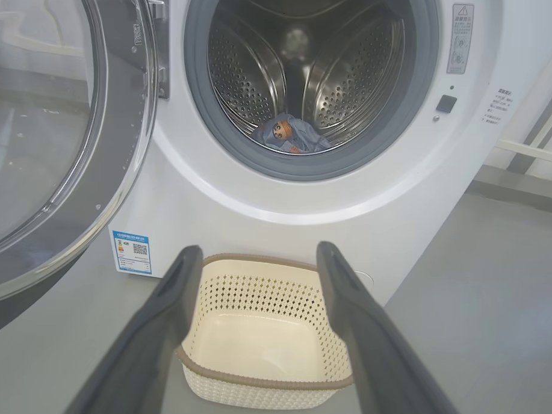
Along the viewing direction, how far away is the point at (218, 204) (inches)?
18.7 inches or so.
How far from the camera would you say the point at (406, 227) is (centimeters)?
Somewhere near 50.0 centimeters.
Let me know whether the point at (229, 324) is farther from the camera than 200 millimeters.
yep
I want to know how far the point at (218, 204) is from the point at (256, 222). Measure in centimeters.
I get 7.1 centimeters.
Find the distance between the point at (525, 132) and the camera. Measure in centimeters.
Close to 121.7 centimeters.
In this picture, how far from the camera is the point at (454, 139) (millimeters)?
Looks like 416 millimeters.
